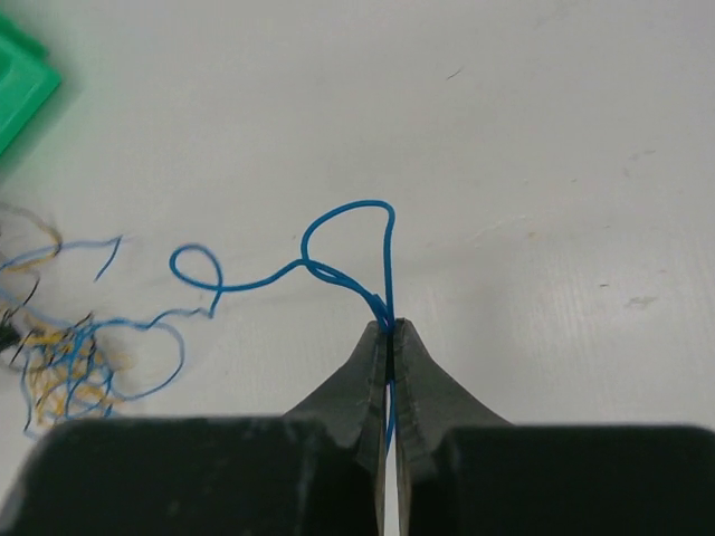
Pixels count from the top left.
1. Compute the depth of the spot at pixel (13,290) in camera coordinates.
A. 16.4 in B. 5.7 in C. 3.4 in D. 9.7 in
A. 16.4 in
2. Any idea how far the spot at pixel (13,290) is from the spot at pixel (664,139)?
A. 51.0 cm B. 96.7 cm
A. 51.0 cm
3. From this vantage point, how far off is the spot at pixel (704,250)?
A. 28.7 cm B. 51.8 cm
A. 28.7 cm
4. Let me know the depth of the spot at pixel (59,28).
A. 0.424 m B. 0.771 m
A. 0.424 m
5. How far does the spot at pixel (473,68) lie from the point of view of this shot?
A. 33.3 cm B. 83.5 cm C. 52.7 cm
A. 33.3 cm
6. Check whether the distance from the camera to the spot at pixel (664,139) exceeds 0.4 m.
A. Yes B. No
B. No
